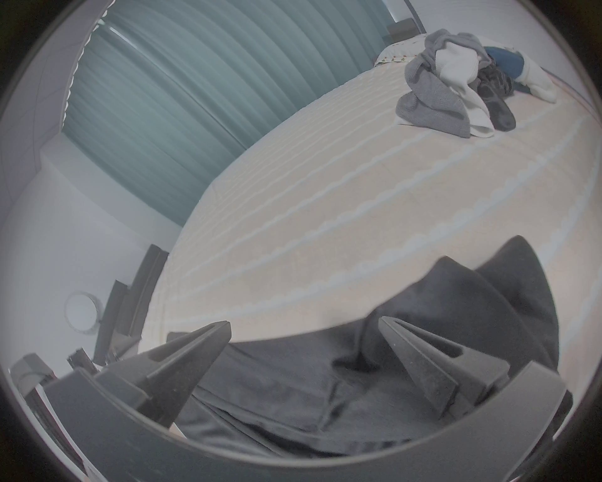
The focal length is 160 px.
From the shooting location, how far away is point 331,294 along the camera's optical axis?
16.1 centimetres

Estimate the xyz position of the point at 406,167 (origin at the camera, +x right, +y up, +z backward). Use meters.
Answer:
(0.142, 0.098, -0.183)

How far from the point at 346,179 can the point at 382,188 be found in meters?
0.066

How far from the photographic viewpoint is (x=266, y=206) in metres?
0.348

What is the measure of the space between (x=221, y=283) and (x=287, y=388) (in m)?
0.238

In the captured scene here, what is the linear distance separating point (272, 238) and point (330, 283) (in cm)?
13.9

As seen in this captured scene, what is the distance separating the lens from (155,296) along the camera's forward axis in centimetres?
60.8

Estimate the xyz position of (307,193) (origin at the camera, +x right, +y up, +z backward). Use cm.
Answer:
(1.3, 8.4, -28.2)

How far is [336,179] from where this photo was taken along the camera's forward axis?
0.255 metres

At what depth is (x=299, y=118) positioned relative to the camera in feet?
2.317

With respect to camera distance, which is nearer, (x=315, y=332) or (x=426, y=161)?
(x=315, y=332)

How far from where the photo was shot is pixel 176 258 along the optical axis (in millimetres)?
648

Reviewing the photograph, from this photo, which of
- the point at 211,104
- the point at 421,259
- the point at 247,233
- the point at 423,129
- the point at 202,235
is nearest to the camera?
the point at 421,259

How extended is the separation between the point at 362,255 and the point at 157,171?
2274 mm

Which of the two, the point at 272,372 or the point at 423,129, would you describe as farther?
the point at 423,129

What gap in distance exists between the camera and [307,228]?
23.5 cm

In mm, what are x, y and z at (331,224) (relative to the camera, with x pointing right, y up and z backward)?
(41, 21, -211)

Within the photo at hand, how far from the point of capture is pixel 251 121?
3.882 ft

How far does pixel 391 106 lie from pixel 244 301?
50.7cm

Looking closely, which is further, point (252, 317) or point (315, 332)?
point (252, 317)

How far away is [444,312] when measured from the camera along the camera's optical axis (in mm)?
82

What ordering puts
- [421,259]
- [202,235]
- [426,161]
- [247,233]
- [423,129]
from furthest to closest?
[202,235], [247,233], [423,129], [426,161], [421,259]

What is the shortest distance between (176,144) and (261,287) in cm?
186.6
